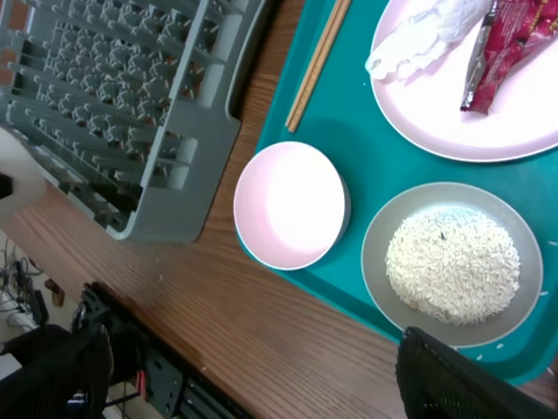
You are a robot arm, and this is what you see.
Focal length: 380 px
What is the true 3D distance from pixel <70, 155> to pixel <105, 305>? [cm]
about 25.1 cm

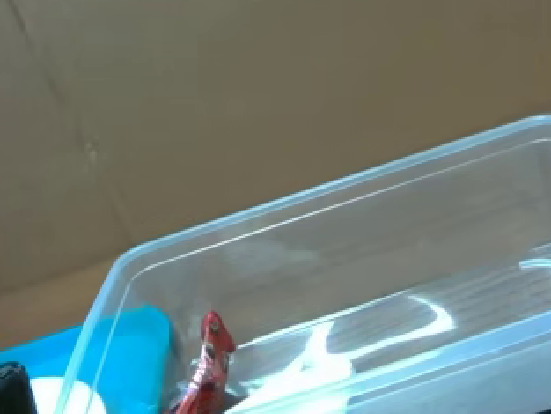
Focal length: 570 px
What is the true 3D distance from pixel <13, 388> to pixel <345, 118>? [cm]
about 55.3 cm

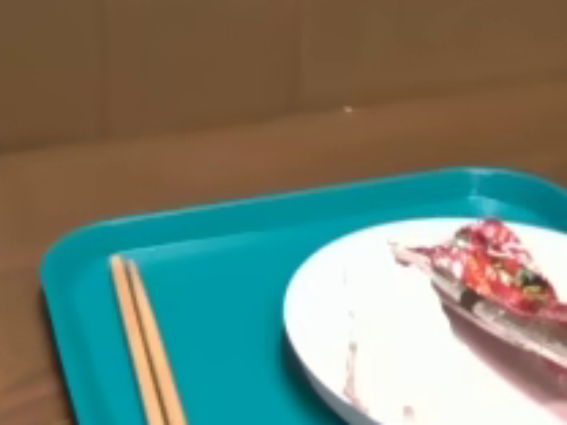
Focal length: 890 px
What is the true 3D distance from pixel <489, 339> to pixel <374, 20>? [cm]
about 34.2 cm

